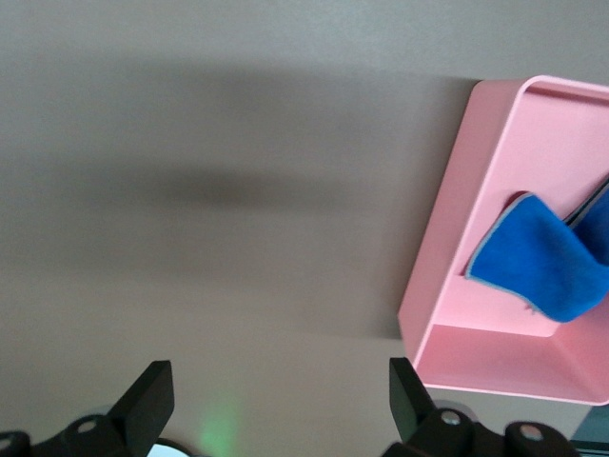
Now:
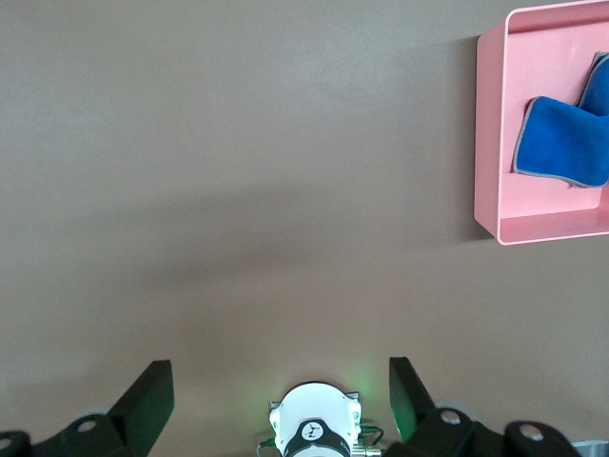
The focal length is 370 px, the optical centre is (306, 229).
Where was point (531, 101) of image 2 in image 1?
[518, 196]
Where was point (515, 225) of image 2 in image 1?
[443, 341]
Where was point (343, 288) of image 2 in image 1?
[212, 353]
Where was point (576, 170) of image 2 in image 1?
[541, 297]
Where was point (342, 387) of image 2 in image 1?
[190, 449]
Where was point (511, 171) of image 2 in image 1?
[462, 274]
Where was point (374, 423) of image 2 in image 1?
out of view
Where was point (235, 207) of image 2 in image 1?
[70, 225]
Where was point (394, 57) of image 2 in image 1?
[344, 75]
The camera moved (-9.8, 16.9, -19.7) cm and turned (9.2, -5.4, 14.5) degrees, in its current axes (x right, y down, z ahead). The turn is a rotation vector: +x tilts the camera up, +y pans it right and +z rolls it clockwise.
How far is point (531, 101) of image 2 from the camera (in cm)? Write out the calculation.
Match in image 1: (518, 196)
Lens distortion: small
With the camera's turn undone = (518, 196) rotated by (-9.2, 5.4, -14.5) degrees = (555, 196)
Parallax in y = 196 - 101 = 95 px
Pixels from centre = 196 - 229 = -33 px
Depth = (focal length * move down - pixels from centre * move ahead) / parallax = (370 * 16.9 - (-33) * (-19.7)) / 95 = (6253 - 650.1) / 95 = 5602.9 / 95 = 59.0 cm
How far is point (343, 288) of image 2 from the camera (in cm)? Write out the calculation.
Match in image 1: (212, 353)
Lens distortion: small
With the camera's turn undone = (212, 353) rotated by (-9.2, 5.4, -14.5) degrees = (286, 437)
Parallax in y = 437 - 288 = 149 px
Pixels from centre = 437 - 229 = 208 px
Depth = (focal length * move down - pixels from centre * move ahead) / parallax = (370 * 16.9 - 208 * (-19.7)) / 149 = (6253 - (-4097.6)) / 149 = 10350.6 / 149 = 69.5 cm
